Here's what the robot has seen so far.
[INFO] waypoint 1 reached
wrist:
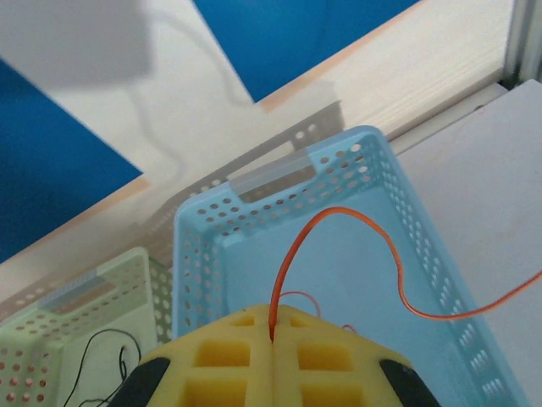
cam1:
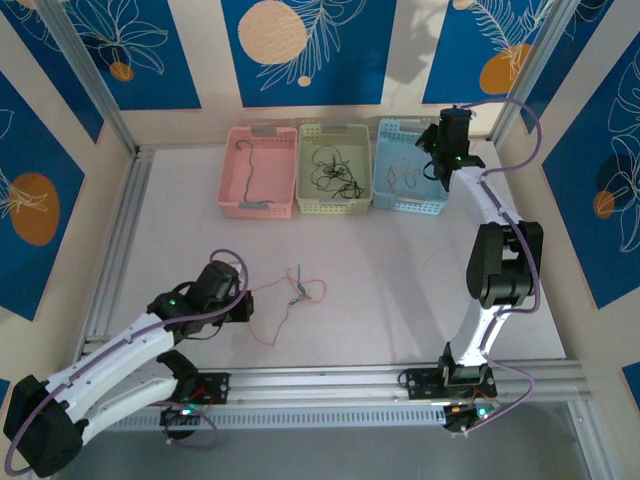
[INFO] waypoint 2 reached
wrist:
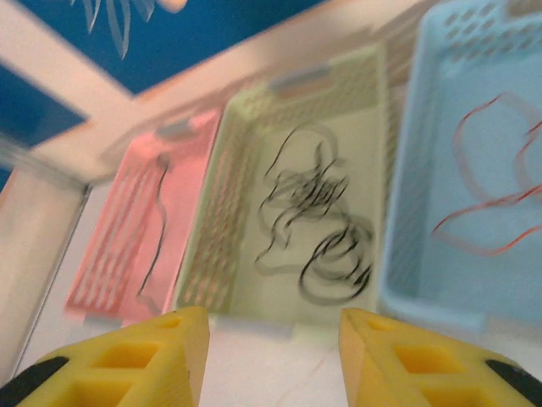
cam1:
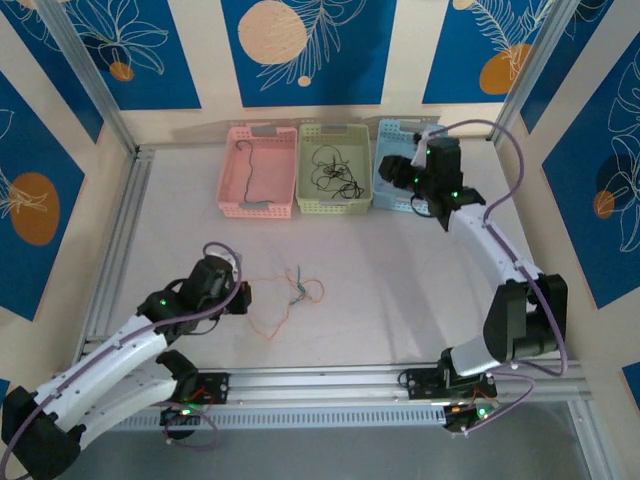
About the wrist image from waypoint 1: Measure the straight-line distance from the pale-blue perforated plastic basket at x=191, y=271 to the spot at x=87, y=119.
157 mm
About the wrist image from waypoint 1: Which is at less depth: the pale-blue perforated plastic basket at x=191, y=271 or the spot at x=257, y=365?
The spot at x=257, y=365
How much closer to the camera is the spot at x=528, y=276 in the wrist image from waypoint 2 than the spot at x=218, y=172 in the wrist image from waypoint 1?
92 mm
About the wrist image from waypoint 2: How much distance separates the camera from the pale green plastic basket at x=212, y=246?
390 mm
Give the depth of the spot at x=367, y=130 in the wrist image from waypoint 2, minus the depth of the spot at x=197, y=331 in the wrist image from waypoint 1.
324 mm
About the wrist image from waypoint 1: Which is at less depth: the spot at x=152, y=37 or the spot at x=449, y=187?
The spot at x=152, y=37
